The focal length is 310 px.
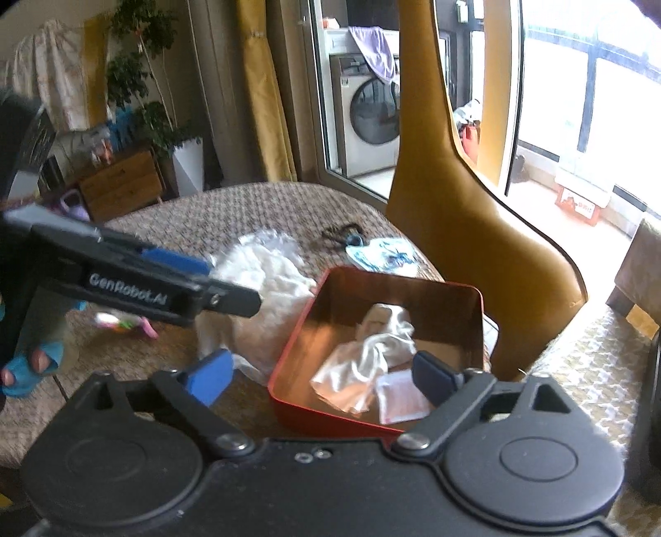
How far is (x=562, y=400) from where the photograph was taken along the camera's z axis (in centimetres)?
6.9

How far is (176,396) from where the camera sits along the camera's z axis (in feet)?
0.25

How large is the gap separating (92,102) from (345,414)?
6.789 ft

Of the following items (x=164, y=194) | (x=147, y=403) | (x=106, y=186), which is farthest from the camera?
(x=164, y=194)

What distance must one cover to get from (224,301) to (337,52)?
5.834 feet

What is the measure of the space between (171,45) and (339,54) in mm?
998

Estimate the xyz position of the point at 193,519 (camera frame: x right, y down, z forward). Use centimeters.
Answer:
(-2.3, 4.1, 3.7)

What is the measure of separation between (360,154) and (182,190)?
45.05 inches

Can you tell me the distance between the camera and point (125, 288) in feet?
0.36

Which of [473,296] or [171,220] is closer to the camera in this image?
[473,296]

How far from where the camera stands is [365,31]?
1.35m

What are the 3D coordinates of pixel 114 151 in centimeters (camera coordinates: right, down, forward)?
(-133.4, -82.1, 147.9)

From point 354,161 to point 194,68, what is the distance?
1.17 m

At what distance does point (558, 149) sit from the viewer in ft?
5.21

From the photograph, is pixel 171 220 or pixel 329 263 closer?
pixel 329 263

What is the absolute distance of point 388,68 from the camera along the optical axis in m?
1.48

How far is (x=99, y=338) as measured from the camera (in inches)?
14.83

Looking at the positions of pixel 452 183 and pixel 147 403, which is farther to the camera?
pixel 452 183

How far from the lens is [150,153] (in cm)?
144.7

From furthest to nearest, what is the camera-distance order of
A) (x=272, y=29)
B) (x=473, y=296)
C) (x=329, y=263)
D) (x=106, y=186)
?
(x=106, y=186)
(x=272, y=29)
(x=329, y=263)
(x=473, y=296)

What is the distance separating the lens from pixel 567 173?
138.9 cm

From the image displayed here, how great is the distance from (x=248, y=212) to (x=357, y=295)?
352 mm

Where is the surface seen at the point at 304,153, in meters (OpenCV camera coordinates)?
(-0.119, -0.724, 1.643)
